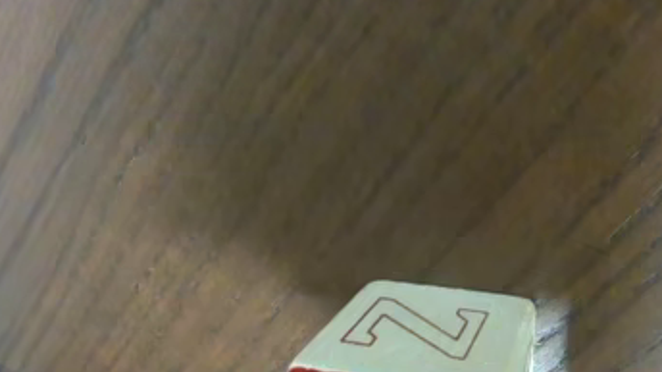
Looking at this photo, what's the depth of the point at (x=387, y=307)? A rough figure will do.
Its depth is about 4 in.

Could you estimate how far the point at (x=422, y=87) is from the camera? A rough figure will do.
About 4 in.

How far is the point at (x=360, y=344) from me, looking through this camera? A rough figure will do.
Its depth is about 3 in.

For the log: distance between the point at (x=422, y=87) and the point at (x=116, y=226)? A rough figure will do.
About 3 in.

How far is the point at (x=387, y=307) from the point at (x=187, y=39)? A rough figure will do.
About 2 in.

